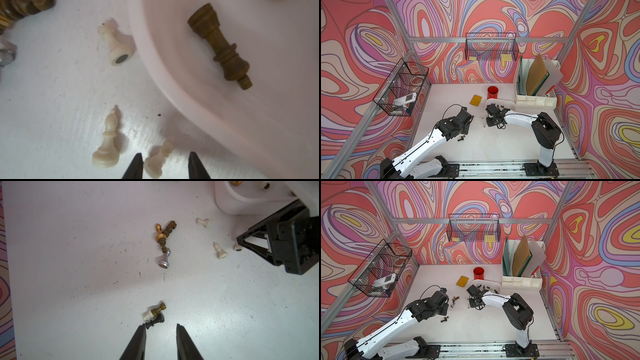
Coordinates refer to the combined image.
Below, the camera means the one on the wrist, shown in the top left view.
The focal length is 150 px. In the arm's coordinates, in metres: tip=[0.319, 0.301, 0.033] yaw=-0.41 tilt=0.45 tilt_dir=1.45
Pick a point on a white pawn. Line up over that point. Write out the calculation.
White pawn: pixel (156, 162)
Going straight down, the gripper lands at: (172, 140)
Error right in the picture ≈ -0.013 m
Error up in the picture ≈ -0.018 m
Picture right, in the arm's axes = (cos(yaw), sin(yaw)) = (cos(-0.41), sin(-0.41)) = (0.917, -0.399)
Picture up, in the arm's axes = (-sin(yaw), cos(yaw)) = (0.399, 0.917)
Move = error right * picture right + error up * picture up = -0.013 * (0.917, -0.399) + (-0.018) * (0.399, 0.917) = (-0.019, -0.011) m
New position = tip + move = (0.319, 0.301) + (-0.019, -0.011) = (0.300, 0.290) m
Distance to move = sqrt((-0.019)^2 + (-0.011)^2) = 0.022 m
Lined up before the move (within 0.02 m)? 0.022 >= 0.02, so no
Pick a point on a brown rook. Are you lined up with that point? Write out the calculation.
Brown rook: pixel (218, 44)
Going straight down, the gripper lands at: (172, 140)
Error right in the picture ≈ 0.031 m
Error up in the picture ≈ 0.068 m
Picture right, in the arm's axes = (cos(yaw), sin(yaw)) = (cos(-0.41), sin(-0.41)) = (0.917, -0.399)
Picture up, in the arm's axes = (-sin(yaw), cos(yaw)) = (0.399, 0.917)
Move = error right * picture right + error up * picture up = 0.031 * (0.917, -0.399) + 0.068 * (0.399, 0.917) = (0.056, 0.050) m
New position = tip + move = (0.319, 0.301) + (0.056, 0.050) = (0.375, 0.351) m
Distance to move = sqrt(0.056^2 + 0.050^2) = 0.075 m
Lined up (within 0.02 m)? 0.075 >= 0.02, so no
